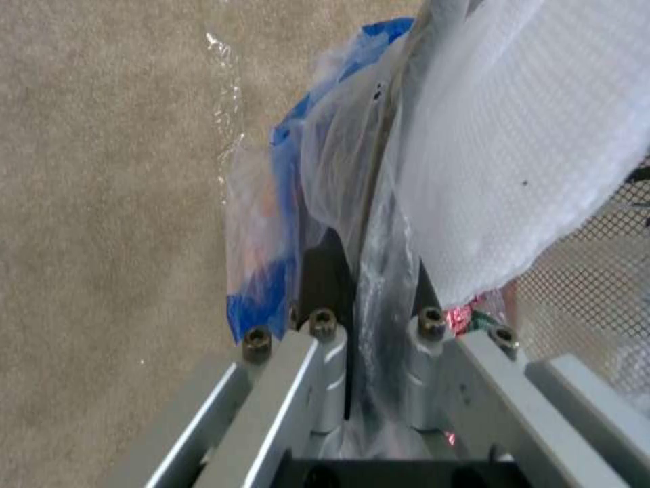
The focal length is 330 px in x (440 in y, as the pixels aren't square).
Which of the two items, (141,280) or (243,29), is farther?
(243,29)

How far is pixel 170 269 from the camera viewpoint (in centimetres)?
44.6

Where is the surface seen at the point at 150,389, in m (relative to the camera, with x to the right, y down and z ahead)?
(-0.224, 0.142, 0.428)

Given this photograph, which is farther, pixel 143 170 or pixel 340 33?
pixel 340 33

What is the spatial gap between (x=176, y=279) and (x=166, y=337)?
5.9 cm

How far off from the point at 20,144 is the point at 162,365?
0.261m

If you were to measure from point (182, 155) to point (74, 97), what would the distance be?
5.35 inches

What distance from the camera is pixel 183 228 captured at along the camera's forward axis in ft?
1.497

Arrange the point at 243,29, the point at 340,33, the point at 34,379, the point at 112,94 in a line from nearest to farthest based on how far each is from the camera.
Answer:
the point at 34,379
the point at 112,94
the point at 243,29
the point at 340,33

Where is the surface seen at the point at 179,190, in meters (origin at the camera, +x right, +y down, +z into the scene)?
(-0.198, -0.054, 0.457)

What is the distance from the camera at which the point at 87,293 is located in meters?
0.409

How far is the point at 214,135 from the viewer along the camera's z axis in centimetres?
48.1

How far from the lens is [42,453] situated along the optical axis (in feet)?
1.243

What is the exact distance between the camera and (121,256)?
426mm

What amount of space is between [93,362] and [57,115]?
0.234 m

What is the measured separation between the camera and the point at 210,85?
0.484 meters

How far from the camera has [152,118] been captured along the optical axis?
45.2 cm

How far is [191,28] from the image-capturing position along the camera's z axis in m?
0.481

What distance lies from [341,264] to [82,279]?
0.422 meters

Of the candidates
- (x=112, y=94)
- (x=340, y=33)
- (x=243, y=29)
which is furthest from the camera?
(x=340, y=33)

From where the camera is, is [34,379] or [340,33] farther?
[340,33]

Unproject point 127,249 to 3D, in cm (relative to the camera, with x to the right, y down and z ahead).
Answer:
(-25.4, 0.6, 42.9)

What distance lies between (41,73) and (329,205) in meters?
0.467
